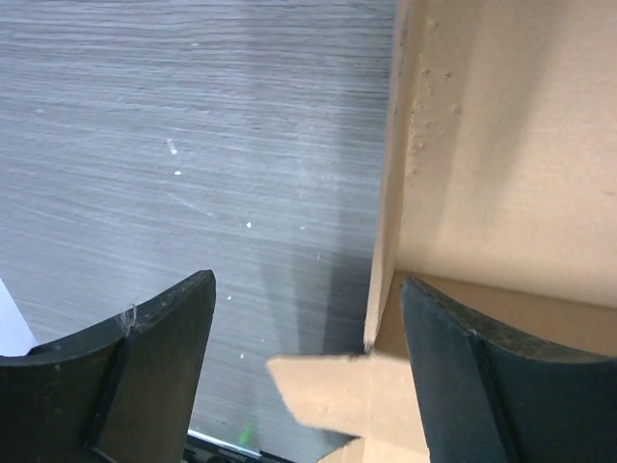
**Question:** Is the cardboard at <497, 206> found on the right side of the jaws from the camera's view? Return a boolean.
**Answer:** True

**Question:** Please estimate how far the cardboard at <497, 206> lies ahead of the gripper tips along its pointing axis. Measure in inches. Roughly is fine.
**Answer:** About 2 in.

